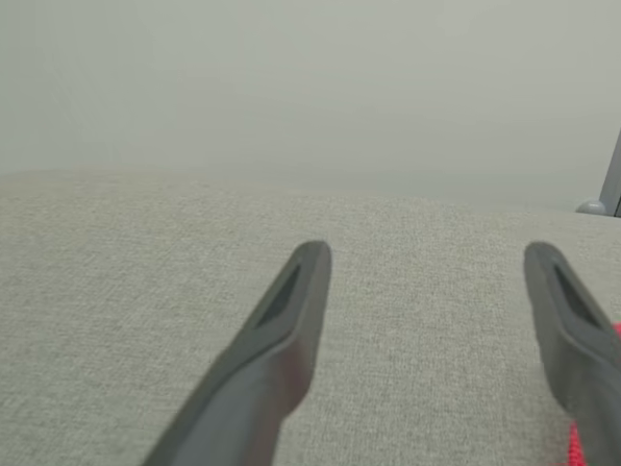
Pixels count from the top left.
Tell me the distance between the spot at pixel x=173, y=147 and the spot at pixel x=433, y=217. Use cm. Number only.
50.4
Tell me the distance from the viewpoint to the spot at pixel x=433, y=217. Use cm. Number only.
37.5
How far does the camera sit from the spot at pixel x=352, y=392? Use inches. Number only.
9.0
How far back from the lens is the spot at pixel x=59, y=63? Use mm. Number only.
759
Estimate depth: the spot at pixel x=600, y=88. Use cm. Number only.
56.5
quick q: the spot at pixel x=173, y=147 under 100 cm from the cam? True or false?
True
